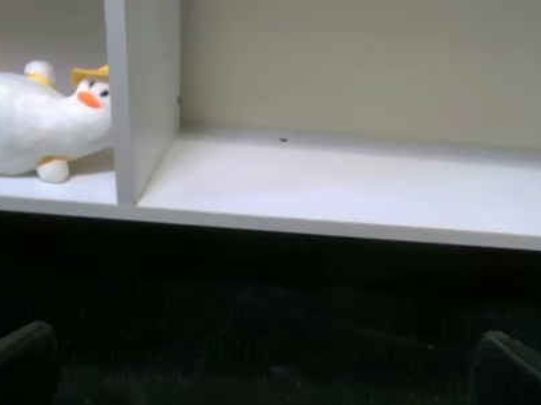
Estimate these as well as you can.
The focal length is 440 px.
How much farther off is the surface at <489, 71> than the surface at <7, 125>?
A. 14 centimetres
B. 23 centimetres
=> A
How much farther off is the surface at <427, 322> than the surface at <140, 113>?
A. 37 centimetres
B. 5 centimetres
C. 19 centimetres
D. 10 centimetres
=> B
